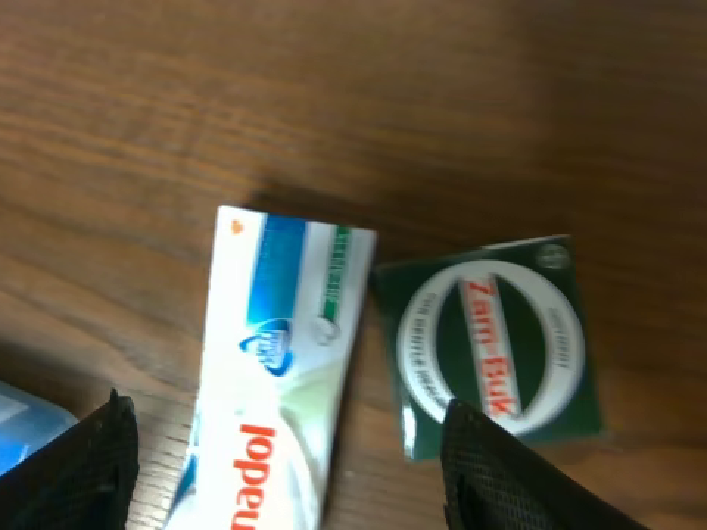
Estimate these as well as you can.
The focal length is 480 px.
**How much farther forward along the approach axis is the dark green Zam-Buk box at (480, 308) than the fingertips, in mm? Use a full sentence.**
The axial distance from the jaws to the dark green Zam-Buk box at (480, 308) is 59mm.

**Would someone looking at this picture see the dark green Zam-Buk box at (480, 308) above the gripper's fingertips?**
Yes.

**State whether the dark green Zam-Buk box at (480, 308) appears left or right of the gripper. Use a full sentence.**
From the hand's current position, the dark green Zam-Buk box at (480, 308) is to the right.

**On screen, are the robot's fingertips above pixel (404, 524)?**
Yes.

